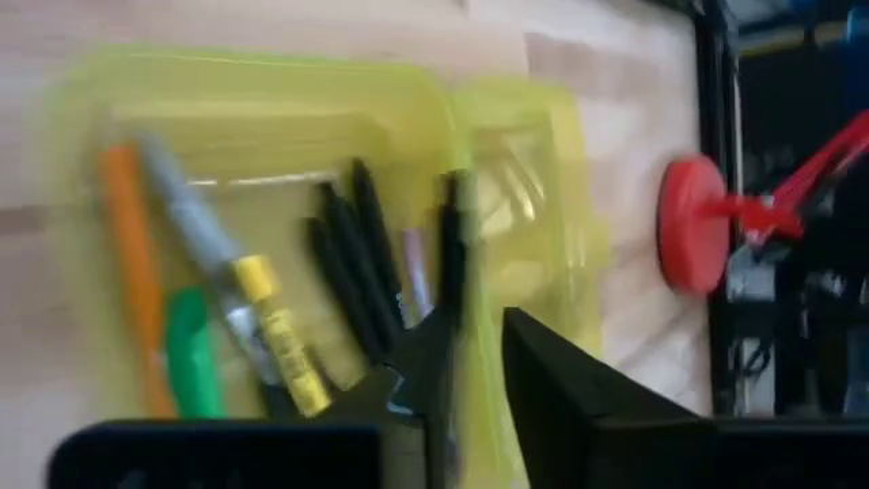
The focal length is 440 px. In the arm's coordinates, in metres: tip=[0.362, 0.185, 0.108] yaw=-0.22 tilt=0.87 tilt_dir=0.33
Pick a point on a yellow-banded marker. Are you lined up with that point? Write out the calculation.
Yellow-banded marker: at (272, 326)
Going straight down, the gripper lands at: (297, 308)
Gap right in the image ≈ -0.016 m
Gap up in the image ≈ -0.005 m
Image right, in the arm's axes = (cos(yaw), sin(yaw)) = (cos(-0.22), sin(-0.22)) = (0.976, -0.218)
Image up, in the arm's axes = (-sin(yaw), cos(yaw)) = (0.218, 0.976)
Move = gap right × image right + gap up × image up = -0.016 × (0.976, -0.218) + (-0.005) × (0.218, 0.976) = (-0.017, -0.001) m
Goal = tip + move = (0.362, 0.185) + (-0.017, -0.001) = (0.345, 0.184) m
Length of the move = √((-0.017)² + (-0.001)²) = 0.017 m
Lined up (within 0.02 m)? 0.017 < 0.02, so yes
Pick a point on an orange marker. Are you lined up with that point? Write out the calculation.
Orange marker: at (129, 265)
Going straight down, the gripper lands at: (297, 308)
Gap right in the image ≈ -0.057 m
Gap up in the image ≈ 0.016 m
Image right, in the arm's axes = (cos(yaw), sin(yaw)) = (cos(-0.22), sin(-0.22)) = (0.976, -0.218)
Image up, in the arm's axes = (-sin(yaw), cos(yaw)) = (0.218, 0.976)
Move = gap right × image right + gap up × image up = -0.057 × (0.976, -0.218) + 0.016 × (0.218, 0.976) = (-0.052, 0.028) m
Goal = tip + move = (0.362, 0.185) + (-0.052, 0.028) = (0.310, 0.213) m
Length of the move = √((-0.052)² + 0.028²) = 0.059 m
Lined up (within 0.02 m)? 0.059 ≥ 0.02, so no
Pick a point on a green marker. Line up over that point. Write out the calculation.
Green marker: at (190, 360)
Going straight down, the gripper lands at: (297, 308)
Gap right in the image ≈ -0.040 m
Gap up in the image ≈ -0.015 m
Image right, in the arm's axes = (cos(yaw), sin(yaw)) = (cos(-0.22), sin(-0.22)) = (0.976, -0.218)
Image up, in the arm's axes = (-sin(yaw), cos(yaw)) = (0.218, 0.976)
Move = gap right × image right + gap up × image up = -0.040 × (0.976, -0.218) + (-0.015) × (0.218, 0.976) = (-0.042, -0.006) m
Goal = tip + move = (0.362, 0.185) + (-0.042, -0.006) = (0.320, 0.179) m
Length of the move = √((-0.042)² + (-0.006)²) = 0.042 m
Already lined up (within 0.02 m)? 0.042 ≥ 0.02, so no
